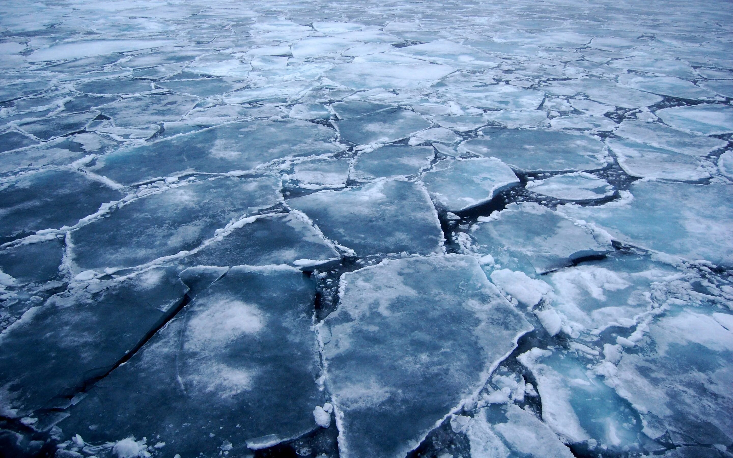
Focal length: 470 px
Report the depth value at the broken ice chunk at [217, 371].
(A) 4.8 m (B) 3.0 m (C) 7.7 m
(A)
